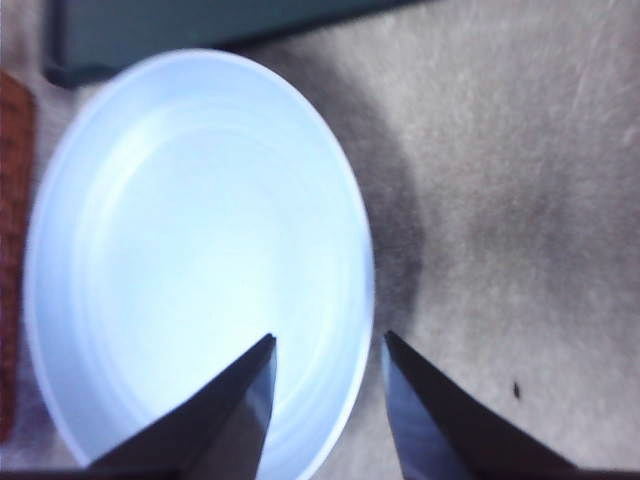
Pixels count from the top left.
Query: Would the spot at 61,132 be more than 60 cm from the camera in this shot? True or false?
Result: False
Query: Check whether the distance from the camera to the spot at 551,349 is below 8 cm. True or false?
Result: False
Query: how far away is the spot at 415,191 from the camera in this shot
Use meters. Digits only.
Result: 0.170
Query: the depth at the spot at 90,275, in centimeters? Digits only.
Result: 24.8
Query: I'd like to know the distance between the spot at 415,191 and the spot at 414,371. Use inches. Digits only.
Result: 3.4
